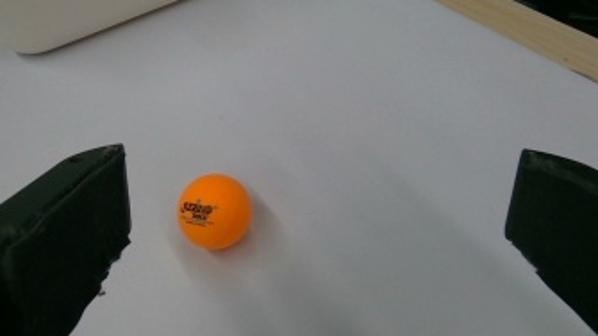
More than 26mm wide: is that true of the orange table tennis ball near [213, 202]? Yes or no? Yes.
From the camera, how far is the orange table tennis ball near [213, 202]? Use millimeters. The orange table tennis ball near [213, 202] has a depth from the camera of 195mm.
